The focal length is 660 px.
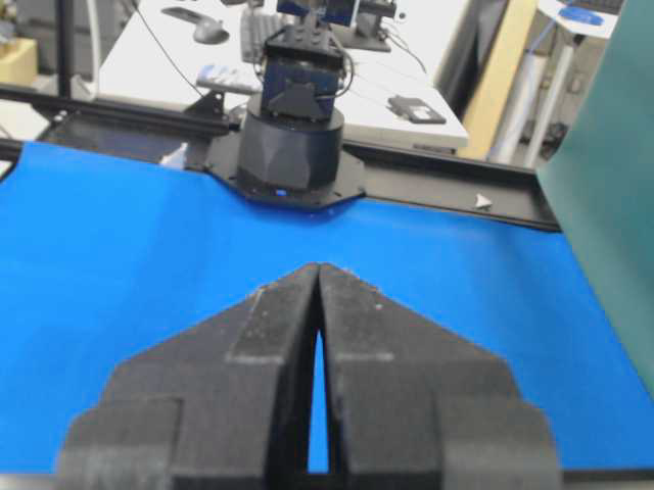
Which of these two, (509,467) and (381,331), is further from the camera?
(381,331)

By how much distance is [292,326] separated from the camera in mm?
108

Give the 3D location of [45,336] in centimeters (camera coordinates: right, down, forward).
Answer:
(-22.3, 6.7, 53.4)

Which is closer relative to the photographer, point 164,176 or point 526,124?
point 164,176

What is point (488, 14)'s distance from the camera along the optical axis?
2.168m

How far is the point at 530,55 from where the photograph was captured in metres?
2.275

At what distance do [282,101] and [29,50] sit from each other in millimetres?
2603

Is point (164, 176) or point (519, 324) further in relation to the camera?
point (164, 176)

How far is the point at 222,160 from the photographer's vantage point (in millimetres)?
811

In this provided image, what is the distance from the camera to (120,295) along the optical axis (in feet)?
1.957

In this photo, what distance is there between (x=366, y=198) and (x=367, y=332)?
2.371ft

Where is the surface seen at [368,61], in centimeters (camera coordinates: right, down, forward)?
(9.8, -41.4, 143.2)

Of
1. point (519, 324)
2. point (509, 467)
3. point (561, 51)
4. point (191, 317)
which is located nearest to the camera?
point (509, 467)

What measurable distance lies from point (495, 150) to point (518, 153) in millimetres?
126

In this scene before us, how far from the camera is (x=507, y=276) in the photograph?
739mm

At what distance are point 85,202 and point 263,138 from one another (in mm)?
210

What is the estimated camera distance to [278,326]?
4.24 inches

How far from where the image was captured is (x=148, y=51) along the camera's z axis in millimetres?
1207

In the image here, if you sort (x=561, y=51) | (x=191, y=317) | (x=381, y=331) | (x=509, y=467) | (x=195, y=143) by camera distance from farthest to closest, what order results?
1. (x=561, y=51)
2. (x=195, y=143)
3. (x=191, y=317)
4. (x=381, y=331)
5. (x=509, y=467)

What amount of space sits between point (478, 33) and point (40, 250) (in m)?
1.900

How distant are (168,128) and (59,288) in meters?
0.379

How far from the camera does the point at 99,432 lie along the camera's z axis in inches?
3.05

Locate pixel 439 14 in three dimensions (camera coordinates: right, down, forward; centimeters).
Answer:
(38.0, -77.8, 215.9)
